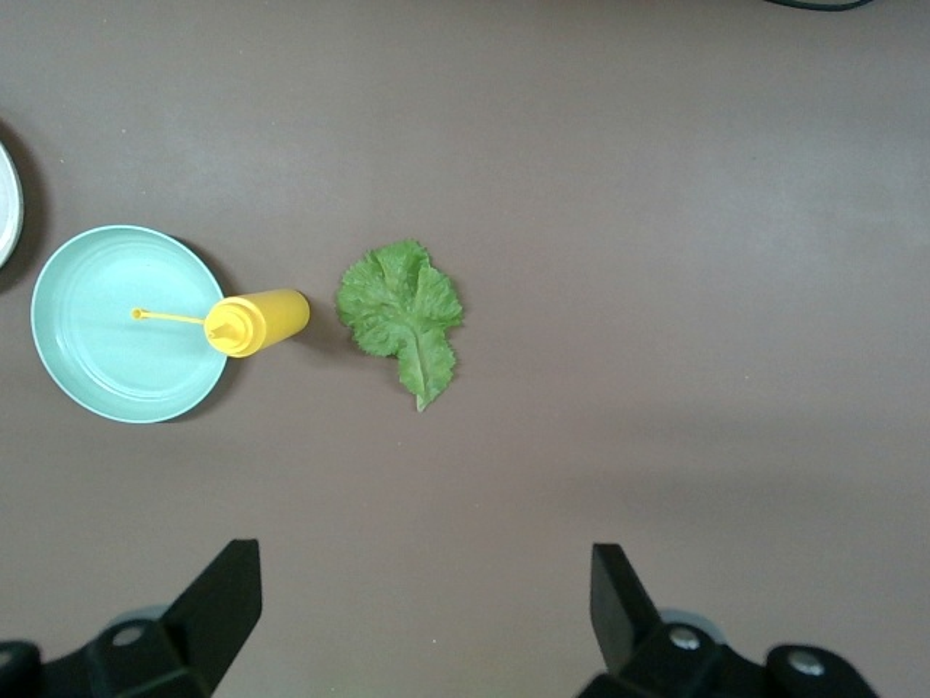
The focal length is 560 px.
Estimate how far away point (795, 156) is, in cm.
54.6
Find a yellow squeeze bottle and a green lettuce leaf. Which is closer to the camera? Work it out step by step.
Yellow squeeze bottle: pixel (257, 322), depth ≈ 43.6 cm
Green lettuce leaf: pixel (404, 313), depth ≈ 56.2 cm
Comparison: 43.6 < 56.2
Answer: yellow squeeze bottle
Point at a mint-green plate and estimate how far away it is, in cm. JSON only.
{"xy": [124, 341], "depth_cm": 57.9}
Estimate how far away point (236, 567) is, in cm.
13.4
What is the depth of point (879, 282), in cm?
56.4
